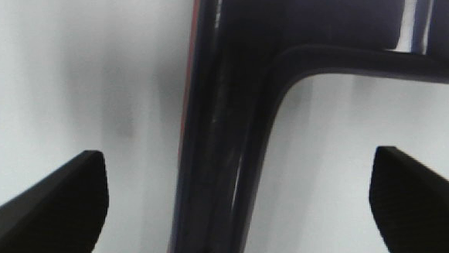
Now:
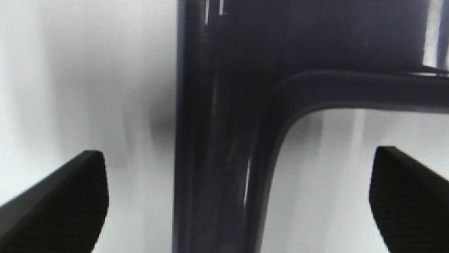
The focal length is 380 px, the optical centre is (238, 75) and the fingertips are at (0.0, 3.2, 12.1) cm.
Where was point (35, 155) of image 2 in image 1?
[47, 143]
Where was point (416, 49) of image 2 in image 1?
[395, 29]
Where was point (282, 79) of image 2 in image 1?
[278, 52]
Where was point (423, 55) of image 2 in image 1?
[400, 34]
